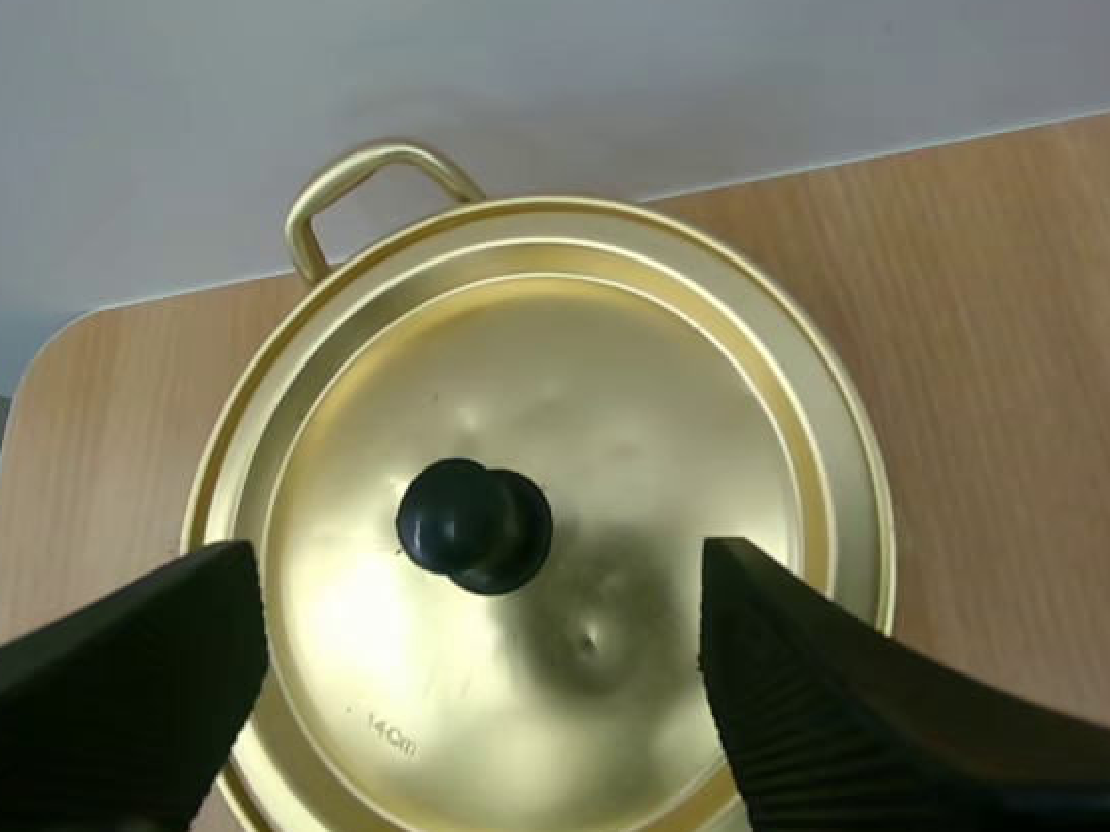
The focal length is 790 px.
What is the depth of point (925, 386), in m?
0.23
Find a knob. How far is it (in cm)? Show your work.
Position in the image: (477, 522)
Edge pixels: (456, 582), (494, 469)
Size in the image = sqrt((494 - 456)^2 + (582 - 469)^2) = 119 px
Physical size: about 2.5 cm
Depth = focal length * physical size / size in the image = 790 * 2.5 / 119 = 16.6 cm
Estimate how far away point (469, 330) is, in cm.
20.4
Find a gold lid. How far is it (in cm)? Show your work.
Position in the image: (592, 414)
Edge pixels: (190, 501), (891, 501)
Size in the image = 891 - 190 = 701 px
Physical size: about 17.0 cm
Depth = focal length * physical size / size in the image = 790 * 17.0 / 701 = 19.2 cm
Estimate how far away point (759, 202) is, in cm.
26.8
